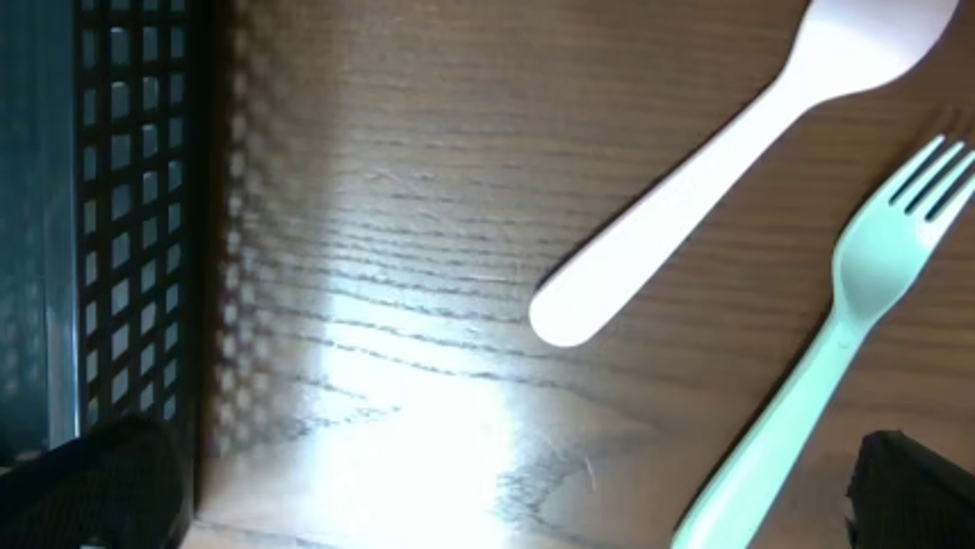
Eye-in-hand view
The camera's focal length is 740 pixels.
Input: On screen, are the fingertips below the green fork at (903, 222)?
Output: Yes.
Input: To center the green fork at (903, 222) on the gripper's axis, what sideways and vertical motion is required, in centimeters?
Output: Right by 11.4 centimetres, down by 2.1 centimetres.
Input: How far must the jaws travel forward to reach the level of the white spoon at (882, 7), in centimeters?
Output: 13.5 centimetres.
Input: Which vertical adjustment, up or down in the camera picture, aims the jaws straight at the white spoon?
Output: Up.
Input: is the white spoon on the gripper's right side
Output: Yes.
